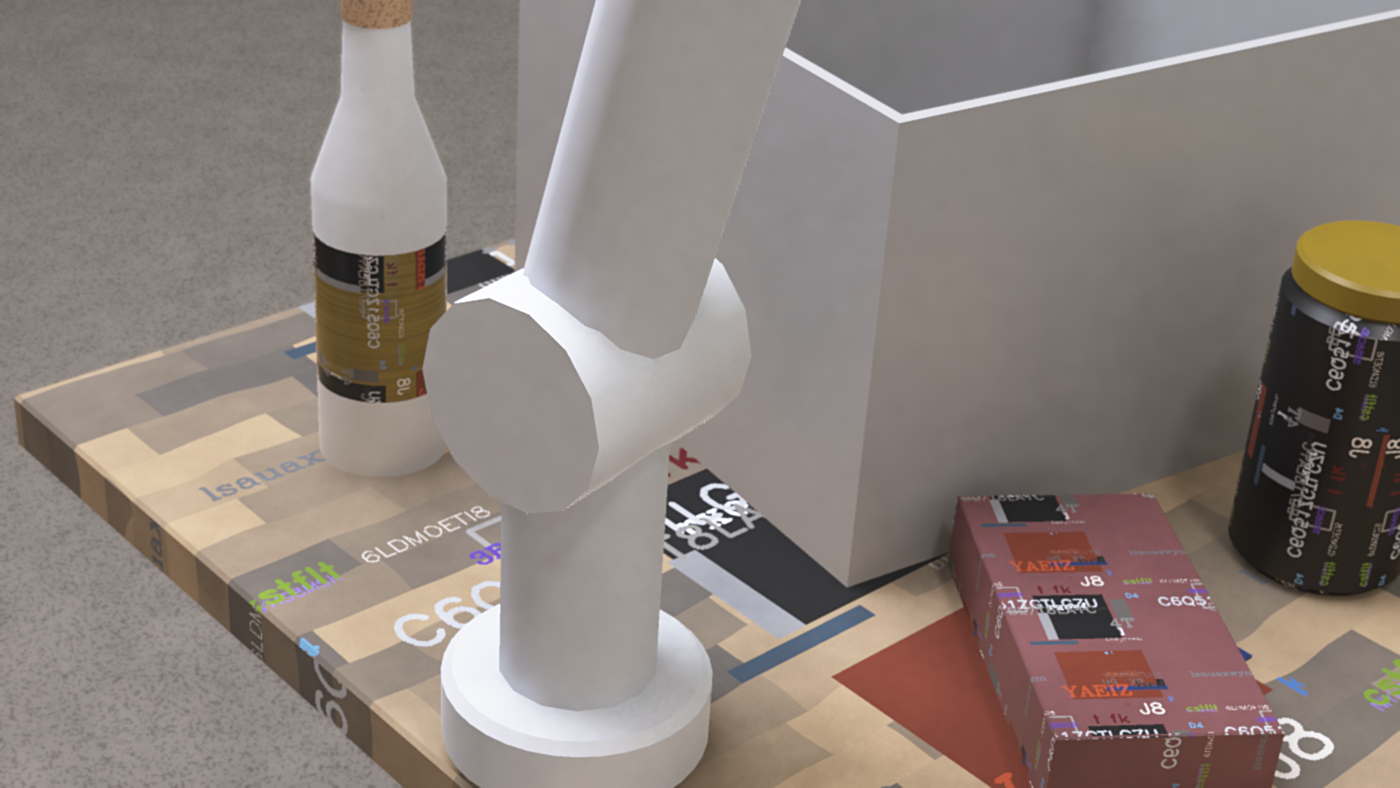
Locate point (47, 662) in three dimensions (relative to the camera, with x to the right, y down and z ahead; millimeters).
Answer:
(-611, 252, 2034)

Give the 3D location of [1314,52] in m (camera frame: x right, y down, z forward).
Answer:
(0.274, -0.152, 0.967)

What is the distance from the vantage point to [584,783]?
0.802 metres

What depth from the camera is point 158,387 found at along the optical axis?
1068 mm

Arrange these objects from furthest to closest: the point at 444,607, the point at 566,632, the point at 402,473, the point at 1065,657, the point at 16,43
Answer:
the point at 16,43
the point at 402,473
the point at 444,607
the point at 1065,657
the point at 566,632

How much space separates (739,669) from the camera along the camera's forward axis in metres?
0.898

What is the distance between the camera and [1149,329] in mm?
991

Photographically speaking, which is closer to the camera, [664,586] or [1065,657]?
[1065,657]

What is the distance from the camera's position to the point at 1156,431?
3.377 ft

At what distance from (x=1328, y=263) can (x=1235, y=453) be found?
0.182 meters

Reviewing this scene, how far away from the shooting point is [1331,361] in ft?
2.995

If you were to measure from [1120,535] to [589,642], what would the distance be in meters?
0.262

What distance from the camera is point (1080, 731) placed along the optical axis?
2.674 feet

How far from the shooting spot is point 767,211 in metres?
0.937

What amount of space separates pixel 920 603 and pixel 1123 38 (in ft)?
1.590

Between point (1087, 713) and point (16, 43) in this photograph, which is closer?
point (1087, 713)

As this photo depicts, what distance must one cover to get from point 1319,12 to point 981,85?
204mm
